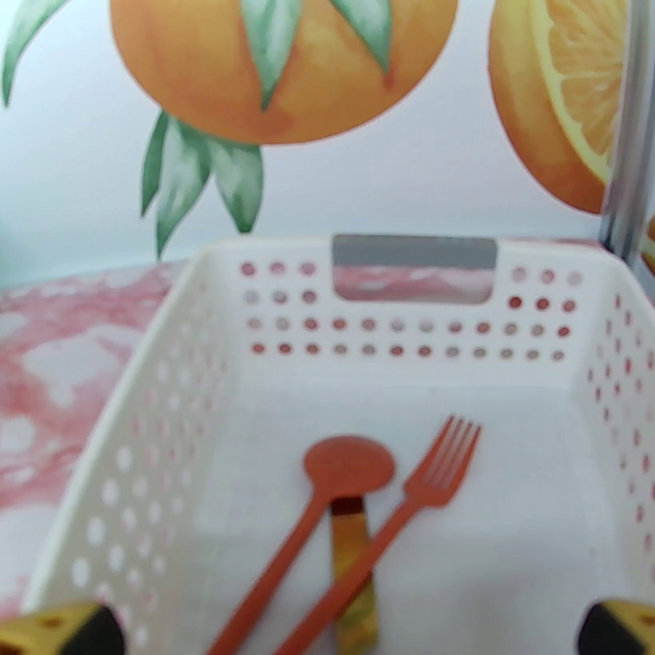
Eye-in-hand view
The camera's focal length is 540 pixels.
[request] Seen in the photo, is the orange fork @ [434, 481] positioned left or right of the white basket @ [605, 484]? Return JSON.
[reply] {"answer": "left"}
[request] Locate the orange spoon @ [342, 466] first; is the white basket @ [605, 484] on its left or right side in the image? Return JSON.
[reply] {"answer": "right"}
